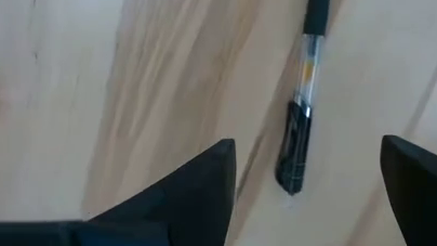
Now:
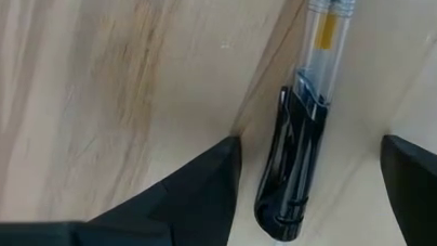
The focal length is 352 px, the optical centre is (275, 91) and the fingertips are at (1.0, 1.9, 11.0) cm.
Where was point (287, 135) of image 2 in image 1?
[292, 128]
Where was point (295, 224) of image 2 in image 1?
[298, 178]
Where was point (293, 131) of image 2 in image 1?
[296, 125]
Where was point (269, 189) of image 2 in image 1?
[283, 159]
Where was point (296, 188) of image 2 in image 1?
[299, 156]
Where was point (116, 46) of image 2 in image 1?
[201, 83]
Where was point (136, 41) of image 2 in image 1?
[212, 81]
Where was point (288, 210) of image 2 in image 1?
[296, 171]
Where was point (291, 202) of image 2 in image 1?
[297, 165]
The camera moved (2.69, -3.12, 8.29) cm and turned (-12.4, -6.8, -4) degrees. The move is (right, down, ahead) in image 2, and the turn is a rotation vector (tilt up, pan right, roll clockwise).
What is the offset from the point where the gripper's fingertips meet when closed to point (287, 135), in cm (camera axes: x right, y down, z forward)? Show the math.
Match in image 1: (292, 128)
Lens distortion: small
With the camera's turn undone = (292, 128) rotated by (12.4, 6.8, 4) degrees = (334, 54)
Disparity in y = 54 - 135 = -81 px
Pixels from centre = 54 - 91 = -37 px
Depth = (focal length * move down - pixels from centre * move ahead) / disparity = (352 * (-3.12) - (-37) * 8.29) / (-81) = (-1098.24 - (-306.73)) / (-81) = -791.51 / (-81) = 9.8 cm
Right of the camera = (x - centre x) * depth / focal length = (287 - 275) * 9.8 / 352 = 0.3 cm
Down from the camera = (y - centre y) * depth / focal length = (135 - 91) * 9.8 / 352 = 1.2 cm
Offset = (right, down, depth) - fingertips = (0.3, 1.2, 9.8) - (1.0, 1.9, 11.0) = (-0.7, -0.7, -1.2) cm
If I closed now, would that point be between the fingertips? maybe
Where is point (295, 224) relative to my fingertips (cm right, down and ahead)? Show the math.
Match in image 1: (298, 178)
Lens distortion: small
With the camera's turn undone = (298, 178) rotated by (12.4, 6.8, 4) degrees = (336, 104)
Disparity in y = 104 - 224 = -120 px
Pixels from centre = 104 - 91 = 13 px
Depth = (focal length * move down - pixels from centre * move ahead) / disparity = (352 * (-3.12) - 13 * 8.29) / (-120) = (-1098.24 - 107.77) / (-120) = -1206.01 / (-120) = 10.1 cm
Right of the camera = (x - centre x) * depth / focal length = (295 - 275) * 10.1 / 352 = 0.6 cm
Down from the camera = (y - centre y) * depth / focal length = (224 - 91) * 10.1 / 352 = 3.8 cm
Offset = (right, down, depth) - fingertips = (0.6, 3.8, 10.1) - (1.0, 1.9, 11.0) = (-0.4, 1.9, -0.9) cm
If I closed now, would that point be between the fingertips? maybe
